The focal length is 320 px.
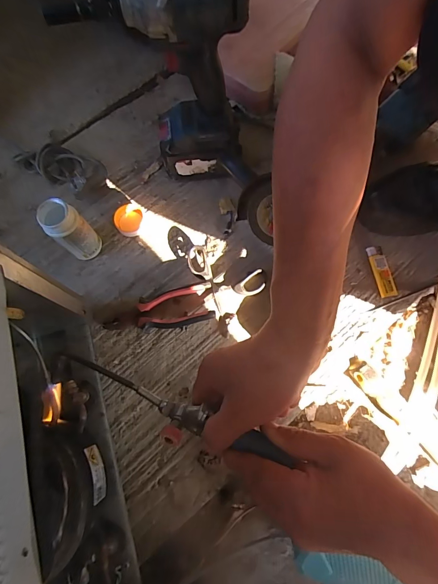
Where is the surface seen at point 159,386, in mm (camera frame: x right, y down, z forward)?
(-82, 131, 446)

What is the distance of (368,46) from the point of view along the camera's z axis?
22.3 cm

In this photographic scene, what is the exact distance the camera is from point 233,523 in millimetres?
417

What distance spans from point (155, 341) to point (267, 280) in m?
0.19

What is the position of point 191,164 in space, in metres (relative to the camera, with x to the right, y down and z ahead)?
(-0.042, -0.199, 0.500)

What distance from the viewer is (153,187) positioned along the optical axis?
541mm

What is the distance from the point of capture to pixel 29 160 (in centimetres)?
52.9

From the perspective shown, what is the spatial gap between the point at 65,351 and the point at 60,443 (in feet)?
0.55

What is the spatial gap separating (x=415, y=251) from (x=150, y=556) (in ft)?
1.84

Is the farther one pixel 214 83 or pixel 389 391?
pixel 389 391

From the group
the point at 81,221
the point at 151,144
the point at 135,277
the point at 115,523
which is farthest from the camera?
the point at 151,144

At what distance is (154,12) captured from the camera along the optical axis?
314mm

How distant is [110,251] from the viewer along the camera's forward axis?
1.657ft

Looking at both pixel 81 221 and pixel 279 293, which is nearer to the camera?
pixel 279 293

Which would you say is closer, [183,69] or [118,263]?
[183,69]

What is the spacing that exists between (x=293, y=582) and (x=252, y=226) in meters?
0.46

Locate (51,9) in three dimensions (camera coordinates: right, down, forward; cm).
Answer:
(-16.9, -28.5, 32.3)

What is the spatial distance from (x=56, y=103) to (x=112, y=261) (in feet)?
1.06

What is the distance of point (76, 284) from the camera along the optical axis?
1.604 feet

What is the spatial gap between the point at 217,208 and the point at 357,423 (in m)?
0.39

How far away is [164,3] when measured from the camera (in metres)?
0.31

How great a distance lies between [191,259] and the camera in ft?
1.62

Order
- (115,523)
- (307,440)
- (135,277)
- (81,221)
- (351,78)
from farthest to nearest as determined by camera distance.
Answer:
1. (135,277)
2. (81,221)
3. (115,523)
4. (307,440)
5. (351,78)
